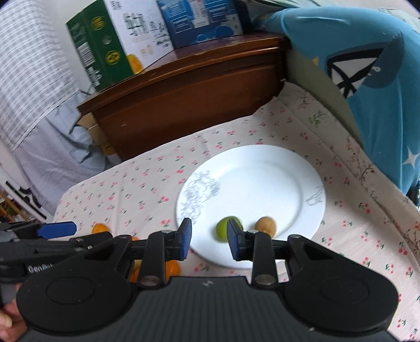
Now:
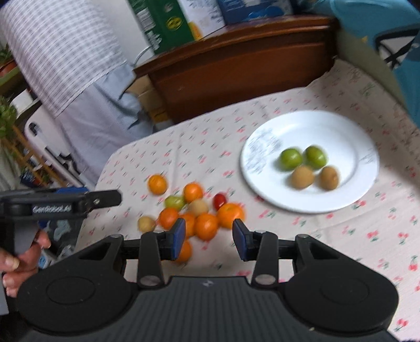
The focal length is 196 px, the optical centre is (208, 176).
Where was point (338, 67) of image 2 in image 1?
[287, 91]
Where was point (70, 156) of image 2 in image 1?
[29, 189]
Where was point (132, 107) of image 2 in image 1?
[84, 140]
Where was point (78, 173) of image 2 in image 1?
[39, 206]
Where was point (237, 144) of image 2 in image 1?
[175, 188]
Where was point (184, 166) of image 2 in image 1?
[126, 212]
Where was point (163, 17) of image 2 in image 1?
[102, 51]
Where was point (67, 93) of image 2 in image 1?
[21, 128]
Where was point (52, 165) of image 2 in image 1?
[13, 199]
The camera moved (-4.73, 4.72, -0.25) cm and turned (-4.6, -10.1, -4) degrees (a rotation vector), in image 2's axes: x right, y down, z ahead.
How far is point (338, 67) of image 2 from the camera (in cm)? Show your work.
In image 1: (287, 91)
Lens distortion: too large to triangulate
Estimated depth ≈ 30.1 cm
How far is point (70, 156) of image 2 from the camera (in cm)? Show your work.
In image 1: (29, 189)
Lens distortion: too large to triangulate
Estimated depth ≈ 75.0 cm
